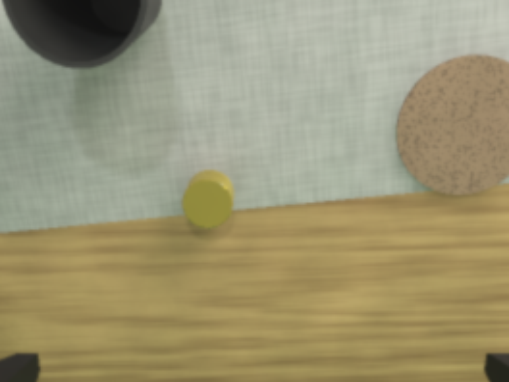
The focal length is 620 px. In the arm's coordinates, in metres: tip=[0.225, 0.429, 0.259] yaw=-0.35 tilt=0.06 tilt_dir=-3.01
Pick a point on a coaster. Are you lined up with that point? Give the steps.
Coaster: pixel (467, 124)
Spot straight below the gripper: (258, 139)
Gap right in the image ≈ 0.132 m
Gap up in the image ≈ 0.011 m
Image right, in the arm's axes = (cos(yaw), sin(yaw)) = (cos(-0.35), sin(-0.35)) = (0.939, -0.343)
Image up, in the arm's axes = (-sin(yaw), cos(yaw)) = (0.343, 0.939)
Move = gap right × image right + gap up × image up = 0.132 × (0.939, -0.343) + 0.011 × (0.343, 0.939) = (0.128, -0.035) m
New position = tip + move = (0.225, 0.429) + (0.128, -0.035) = (0.353, 0.394) m
Distance to move = √(0.128² + (-0.035)²) = 0.133 m
Lined up (within 0.02 m)? 0.133 ≥ 0.02, so no
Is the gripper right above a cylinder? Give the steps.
Cylinder: pixel (209, 199)
Spot straight below the gripper: (258, 139)
Gap right in the image ≈ -0.031 m
Gap up in the image ≈ -0.034 m
Image right, in the arm's axes = (cos(yaw), sin(yaw)) = (cos(-0.35), sin(-0.35)) = (0.939, -0.343)
Image up, in the arm's axes = (-sin(yaw), cos(yaw)) = (0.343, 0.939)
Move = gap right × image right + gap up × image up = -0.031 × (0.939, -0.343) + (-0.034) × (0.343, 0.939) = (-0.041, -0.021) m
New position = tip + move = (0.225, 0.429) + (-0.041, -0.021) = (0.184, 0.408) m
Distance to move = √((-0.041)² + (-0.021)²) = 0.046 m
Lined up (within 0.02 m)? 0.046 ≥ 0.02, so no
